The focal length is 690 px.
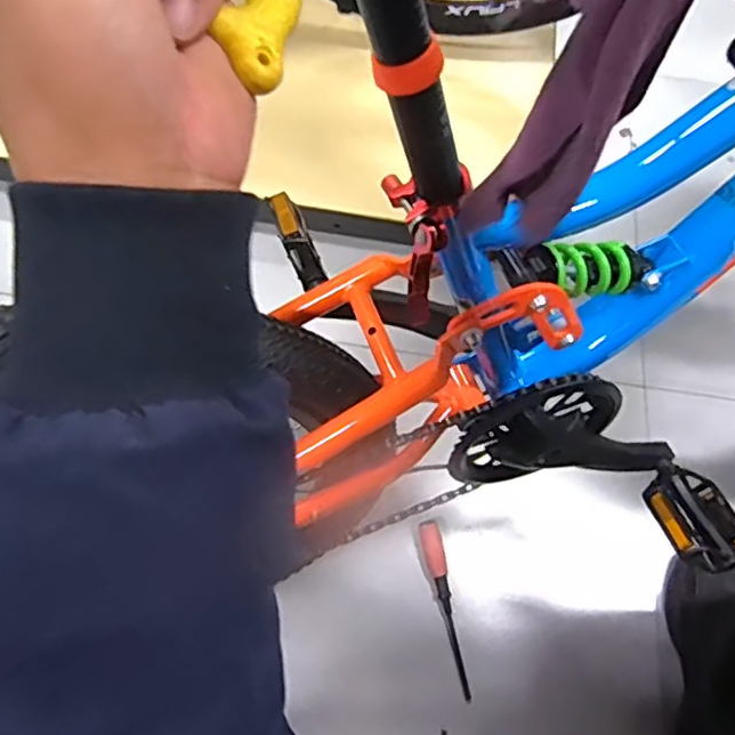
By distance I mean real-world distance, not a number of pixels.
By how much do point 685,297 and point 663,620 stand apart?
1.596ft

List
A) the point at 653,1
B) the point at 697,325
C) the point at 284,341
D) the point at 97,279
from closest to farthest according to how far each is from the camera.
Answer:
the point at 97,279 → the point at 653,1 → the point at 284,341 → the point at 697,325

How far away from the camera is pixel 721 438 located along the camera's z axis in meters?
0.985

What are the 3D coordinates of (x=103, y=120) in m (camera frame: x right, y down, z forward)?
(-0.067, -0.062, 0.168)

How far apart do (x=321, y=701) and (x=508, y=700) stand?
21.6cm

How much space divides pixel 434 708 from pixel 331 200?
26.13 inches

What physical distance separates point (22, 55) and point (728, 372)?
40.09 inches

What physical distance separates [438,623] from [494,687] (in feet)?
0.300

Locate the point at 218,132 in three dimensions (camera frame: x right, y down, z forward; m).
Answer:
(-0.043, -0.068, 0.195)

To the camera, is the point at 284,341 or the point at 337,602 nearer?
the point at 284,341

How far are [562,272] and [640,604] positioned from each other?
622 millimetres

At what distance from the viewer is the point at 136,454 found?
0.552 feet

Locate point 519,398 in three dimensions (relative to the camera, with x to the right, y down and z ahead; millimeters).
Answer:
(121, 24, 557)

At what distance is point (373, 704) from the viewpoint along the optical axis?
2.664 feet

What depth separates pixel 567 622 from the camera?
2.828 ft

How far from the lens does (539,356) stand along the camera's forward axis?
2.031 ft

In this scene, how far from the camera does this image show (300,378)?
473 millimetres

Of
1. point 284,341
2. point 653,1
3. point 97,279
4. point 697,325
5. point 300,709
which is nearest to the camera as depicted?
point 97,279

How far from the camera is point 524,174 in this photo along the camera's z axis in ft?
1.067

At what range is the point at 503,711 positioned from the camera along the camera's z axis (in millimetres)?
826

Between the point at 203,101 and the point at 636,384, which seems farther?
the point at 636,384

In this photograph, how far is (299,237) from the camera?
57.3 cm
